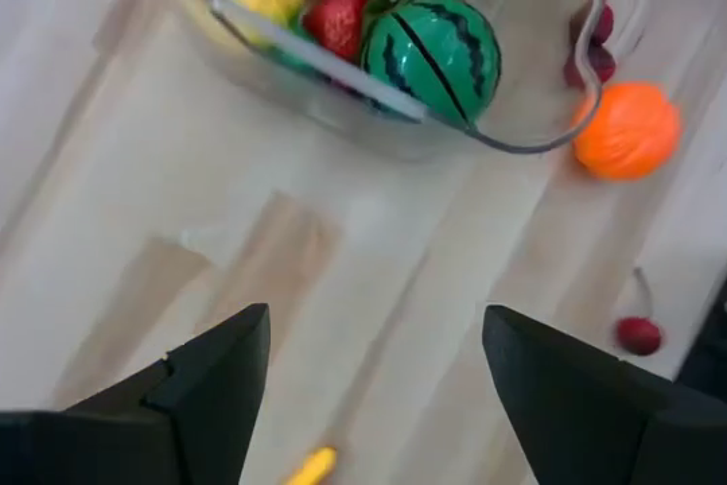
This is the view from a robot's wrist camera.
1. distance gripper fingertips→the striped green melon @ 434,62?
Approximately 11.7 cm
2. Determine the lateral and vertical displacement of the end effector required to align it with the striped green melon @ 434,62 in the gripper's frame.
2.8 cm right / 6.5 cm up
